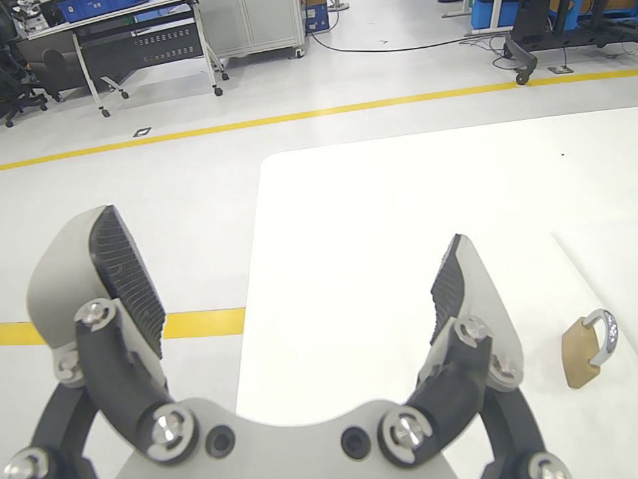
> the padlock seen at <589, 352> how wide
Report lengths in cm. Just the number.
3
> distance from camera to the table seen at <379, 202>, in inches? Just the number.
16
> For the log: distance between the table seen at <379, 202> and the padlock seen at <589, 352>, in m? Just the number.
0.25
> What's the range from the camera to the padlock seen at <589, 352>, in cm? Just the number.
22
